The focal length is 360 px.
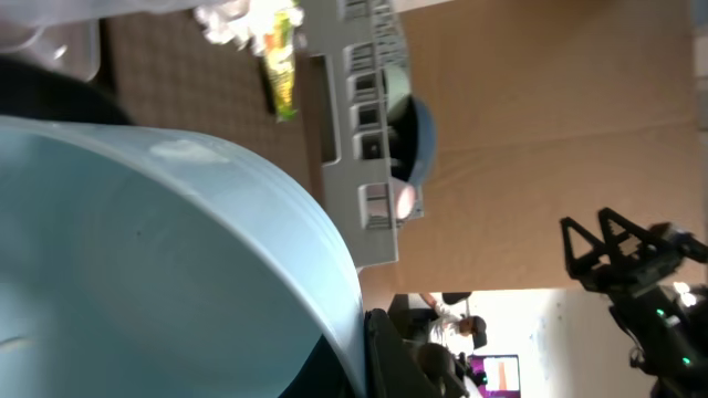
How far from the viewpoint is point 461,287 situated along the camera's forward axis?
103.7 cm

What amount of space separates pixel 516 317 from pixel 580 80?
2.448 m

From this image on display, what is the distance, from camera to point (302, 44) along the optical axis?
47.7 centimetres

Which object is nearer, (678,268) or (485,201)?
(678,268)

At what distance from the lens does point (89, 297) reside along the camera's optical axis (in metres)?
0.121

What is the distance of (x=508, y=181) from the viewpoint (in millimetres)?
979

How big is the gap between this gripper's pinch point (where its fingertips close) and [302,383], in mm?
36

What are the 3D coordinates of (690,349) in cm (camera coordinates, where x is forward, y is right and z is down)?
(41.8, 39.2, 17.7)

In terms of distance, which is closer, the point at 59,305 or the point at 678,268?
the point at 59,305

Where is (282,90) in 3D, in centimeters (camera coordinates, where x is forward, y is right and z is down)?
(38.9, -8.0, -11.8)

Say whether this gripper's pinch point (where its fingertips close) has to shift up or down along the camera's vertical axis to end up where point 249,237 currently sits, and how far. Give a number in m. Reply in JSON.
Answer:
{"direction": "up", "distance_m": 0.027}

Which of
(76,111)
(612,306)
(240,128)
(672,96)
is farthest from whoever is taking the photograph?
(672,96)

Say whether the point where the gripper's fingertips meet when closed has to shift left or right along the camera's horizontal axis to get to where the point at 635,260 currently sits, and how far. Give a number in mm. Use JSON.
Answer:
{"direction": "right", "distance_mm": 329}

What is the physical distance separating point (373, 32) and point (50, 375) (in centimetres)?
47.7

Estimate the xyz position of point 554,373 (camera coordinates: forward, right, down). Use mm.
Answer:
(2857, 1590, 1398)

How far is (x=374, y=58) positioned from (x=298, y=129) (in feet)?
0.487

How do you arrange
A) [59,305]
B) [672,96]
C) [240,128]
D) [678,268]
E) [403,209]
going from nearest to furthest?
[59,305] → [240,128] → [678,268] → [403,209] → [672,96]

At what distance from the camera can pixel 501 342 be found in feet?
9.567

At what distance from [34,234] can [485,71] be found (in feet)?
3.401

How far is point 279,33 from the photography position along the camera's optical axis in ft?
1.218

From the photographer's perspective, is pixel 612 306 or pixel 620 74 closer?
pixel 612 306

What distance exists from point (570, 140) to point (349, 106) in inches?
28.38

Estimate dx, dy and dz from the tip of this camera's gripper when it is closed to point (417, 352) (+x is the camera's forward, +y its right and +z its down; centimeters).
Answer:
(42.0, 8.9, 18.7)

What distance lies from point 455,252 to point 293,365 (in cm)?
96.2

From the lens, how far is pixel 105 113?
0.527 feet

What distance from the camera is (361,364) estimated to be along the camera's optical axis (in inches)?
2.64

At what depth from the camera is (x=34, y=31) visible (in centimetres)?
16.0
